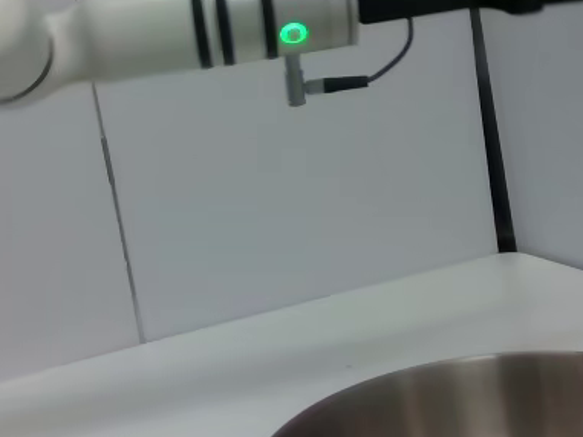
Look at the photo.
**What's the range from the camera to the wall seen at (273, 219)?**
The depth is 0.932 m.

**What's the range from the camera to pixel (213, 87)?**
The depth is 0.885 m.

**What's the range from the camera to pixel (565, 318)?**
The depth is 0.794 m.

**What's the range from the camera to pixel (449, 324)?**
The depth is 0.823 m.

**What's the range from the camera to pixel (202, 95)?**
The depth is 0.883 m.

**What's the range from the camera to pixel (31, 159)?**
The depth is 0.839 m.

